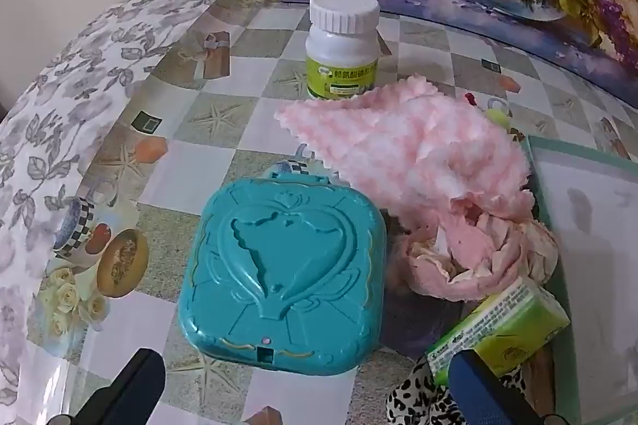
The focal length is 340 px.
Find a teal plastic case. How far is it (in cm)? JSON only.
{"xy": [285, 266], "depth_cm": 12.7}
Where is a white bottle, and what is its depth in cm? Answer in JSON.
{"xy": [343, 51], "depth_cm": 21.1}
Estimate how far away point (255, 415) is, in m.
0.186
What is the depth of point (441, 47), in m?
0.316
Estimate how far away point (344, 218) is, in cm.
13.5
